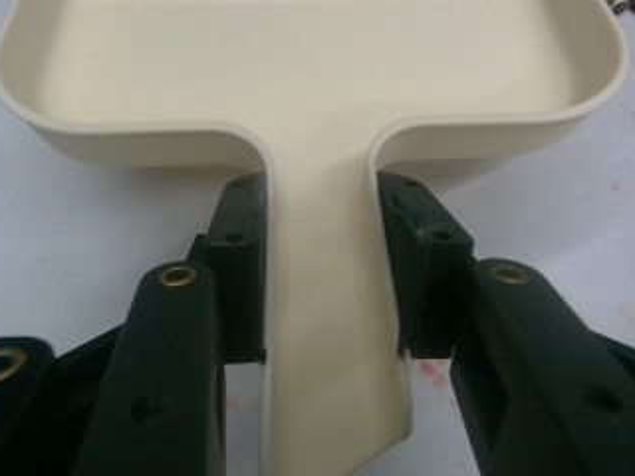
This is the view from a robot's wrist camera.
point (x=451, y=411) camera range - 12.8 cm
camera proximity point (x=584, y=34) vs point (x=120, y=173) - Point (x=584, y=34)
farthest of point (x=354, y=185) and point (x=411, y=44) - Point (x=411, y=44)
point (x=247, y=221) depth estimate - 7.7 cm
